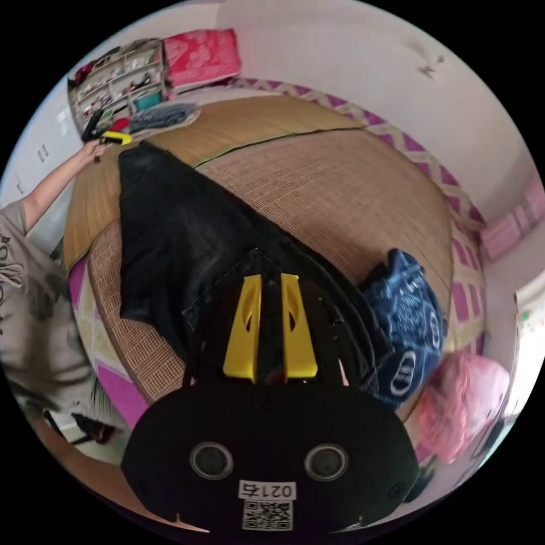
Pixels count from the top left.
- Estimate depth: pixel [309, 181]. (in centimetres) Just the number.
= 49.0
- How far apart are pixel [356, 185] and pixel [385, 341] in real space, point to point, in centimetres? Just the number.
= 58.3
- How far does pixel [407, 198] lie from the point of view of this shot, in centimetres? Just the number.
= 62.2
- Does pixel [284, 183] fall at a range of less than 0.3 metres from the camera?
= No
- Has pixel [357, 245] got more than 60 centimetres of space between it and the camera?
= No
